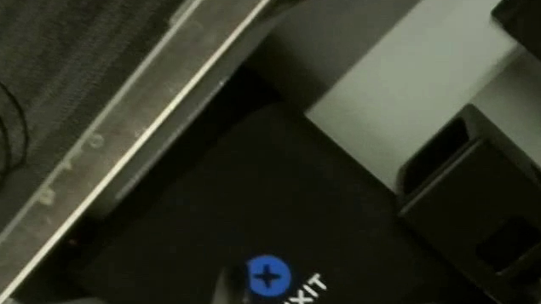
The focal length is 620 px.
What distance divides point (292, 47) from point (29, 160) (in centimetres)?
112.7

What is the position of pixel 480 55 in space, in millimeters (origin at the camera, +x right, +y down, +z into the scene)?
(87, -40, 259)

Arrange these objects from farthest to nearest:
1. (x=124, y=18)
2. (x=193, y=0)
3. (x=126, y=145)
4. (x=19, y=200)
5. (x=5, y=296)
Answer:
(x=19, y=200) > (x=124, y=18) > (x=5, y=296) > (x=126, y=145) > (x=193, y=0)

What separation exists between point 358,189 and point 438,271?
0.168 feet

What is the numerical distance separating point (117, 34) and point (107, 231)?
927mm

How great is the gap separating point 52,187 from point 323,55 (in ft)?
0.404

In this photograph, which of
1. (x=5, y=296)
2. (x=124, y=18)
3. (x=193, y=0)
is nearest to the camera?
(x=193, y=0)

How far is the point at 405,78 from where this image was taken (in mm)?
269

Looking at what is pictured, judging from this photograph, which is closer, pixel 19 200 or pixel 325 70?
pixel 325 70

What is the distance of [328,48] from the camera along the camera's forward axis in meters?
0.271

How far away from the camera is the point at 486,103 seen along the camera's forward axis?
265 mm

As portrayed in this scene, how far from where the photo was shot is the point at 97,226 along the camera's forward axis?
0.920 feet

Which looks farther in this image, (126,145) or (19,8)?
(19,8)

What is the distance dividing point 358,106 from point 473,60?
5.2cm

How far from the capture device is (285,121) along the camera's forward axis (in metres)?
0.258

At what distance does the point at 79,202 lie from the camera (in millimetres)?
238

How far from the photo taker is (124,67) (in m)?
1.172

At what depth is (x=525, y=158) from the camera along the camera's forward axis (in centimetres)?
25.0

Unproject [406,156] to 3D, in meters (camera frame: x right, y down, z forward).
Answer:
(0.062, 0.002, 0.280)

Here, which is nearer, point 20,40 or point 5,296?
point 5,296

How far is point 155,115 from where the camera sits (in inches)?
8.62

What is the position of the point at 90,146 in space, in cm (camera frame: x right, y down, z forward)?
(-6.4, -0.1, 22.9)

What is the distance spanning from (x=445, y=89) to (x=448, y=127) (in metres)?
0.016
